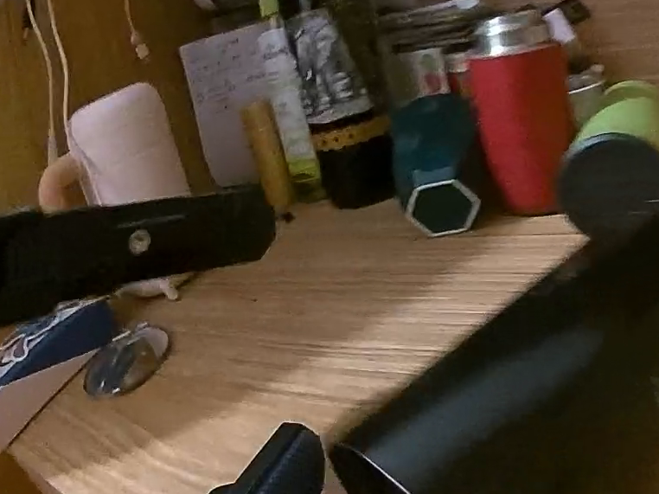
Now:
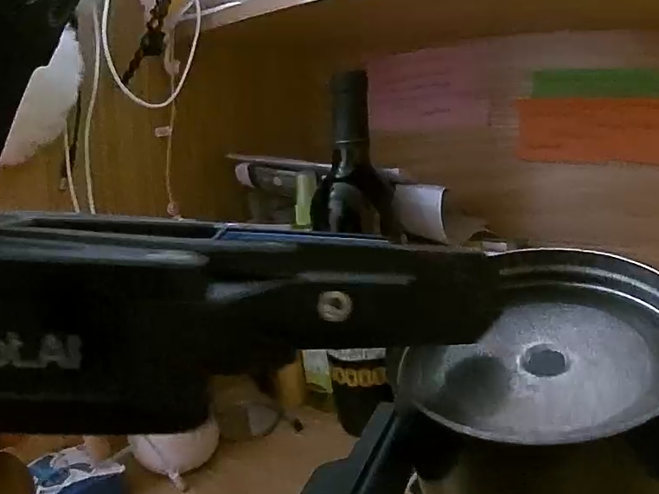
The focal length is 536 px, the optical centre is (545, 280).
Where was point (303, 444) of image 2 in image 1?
[295, 234]
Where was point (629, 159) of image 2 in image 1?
out of view
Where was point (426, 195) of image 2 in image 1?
out of view
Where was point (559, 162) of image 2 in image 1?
out of view
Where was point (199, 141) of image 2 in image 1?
out of view
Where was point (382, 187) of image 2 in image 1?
out of view
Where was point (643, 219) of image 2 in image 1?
out of view
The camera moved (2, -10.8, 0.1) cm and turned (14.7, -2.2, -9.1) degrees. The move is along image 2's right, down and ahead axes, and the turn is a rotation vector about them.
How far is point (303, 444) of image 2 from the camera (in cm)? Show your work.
In image 1: (295, 234)
Lens distortion: too large to triangulate
Depth by eye ≈ 40.4 cm
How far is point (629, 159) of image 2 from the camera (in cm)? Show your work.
In image 1: out of view, so can't triangulate
Depth by eye ≈ 48.9 cm
